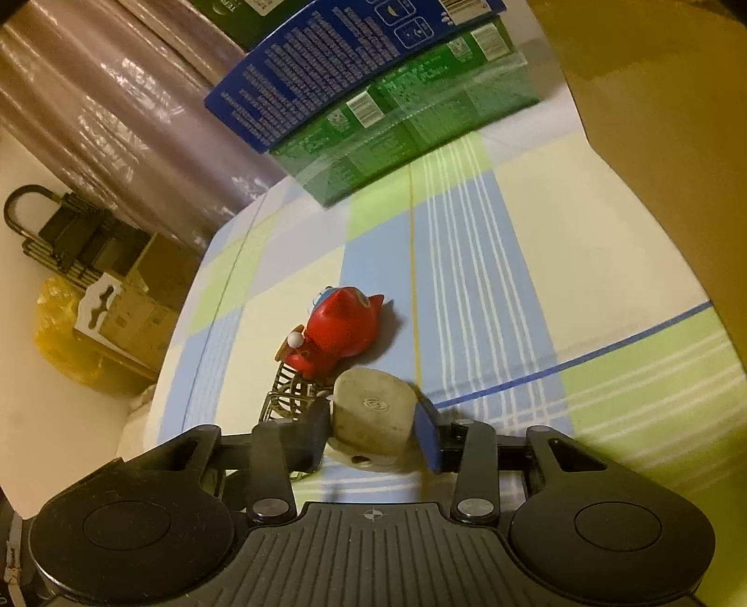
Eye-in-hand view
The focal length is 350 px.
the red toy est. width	3.9 cm
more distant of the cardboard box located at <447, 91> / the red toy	The cardboard box
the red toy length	6.5 cm
